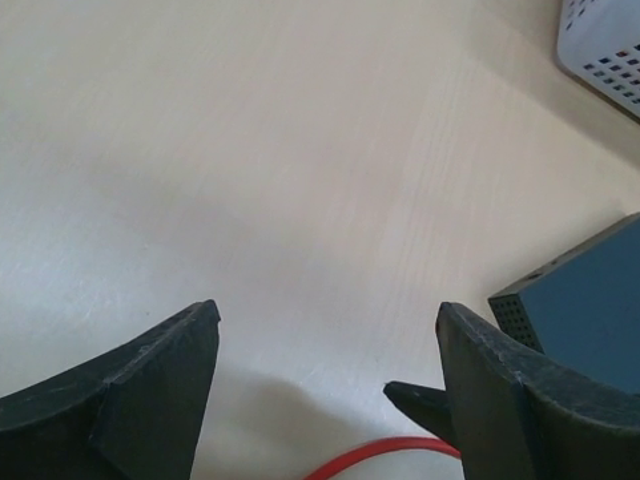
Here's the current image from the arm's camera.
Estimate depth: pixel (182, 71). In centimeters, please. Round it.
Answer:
25
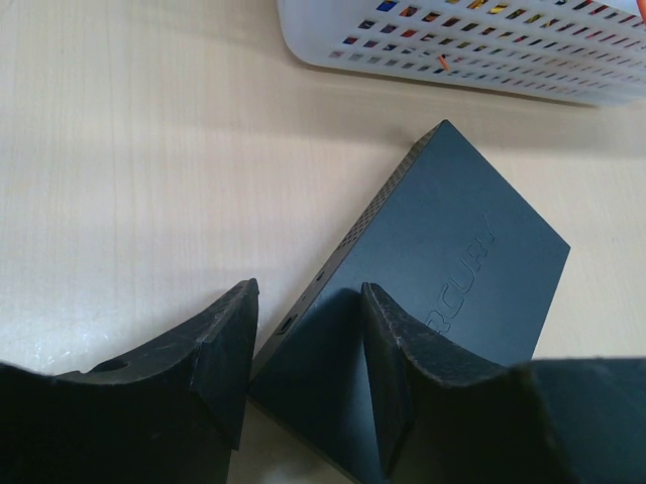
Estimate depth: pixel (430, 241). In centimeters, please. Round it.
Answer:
17
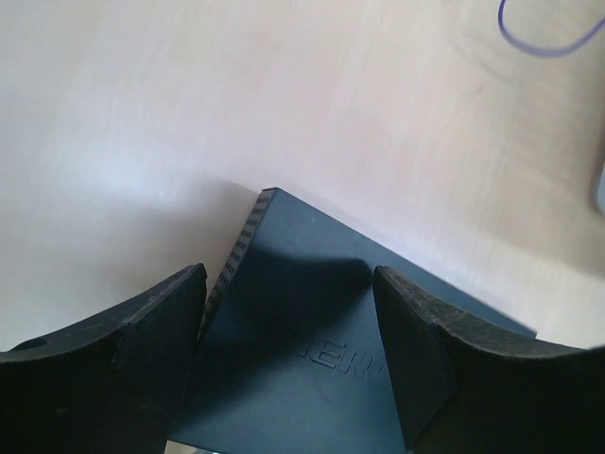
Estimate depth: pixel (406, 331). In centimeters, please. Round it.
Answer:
11
